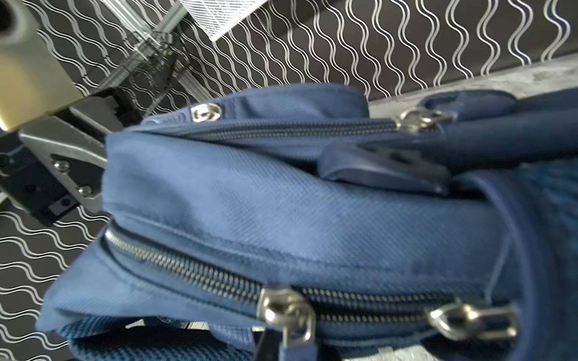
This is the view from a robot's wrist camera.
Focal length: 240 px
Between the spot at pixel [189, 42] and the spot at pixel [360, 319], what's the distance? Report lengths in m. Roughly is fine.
Estimated: 0.88 metres.
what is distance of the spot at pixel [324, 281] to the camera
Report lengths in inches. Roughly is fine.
Approximately 3 inches.
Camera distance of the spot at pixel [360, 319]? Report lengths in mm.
79 millimetres, roughly.
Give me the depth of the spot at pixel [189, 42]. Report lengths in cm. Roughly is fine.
I'd say 77 centimetres.
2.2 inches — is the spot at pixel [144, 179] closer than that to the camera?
No
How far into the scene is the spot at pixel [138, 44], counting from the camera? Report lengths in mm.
790 millimetres, roughly.
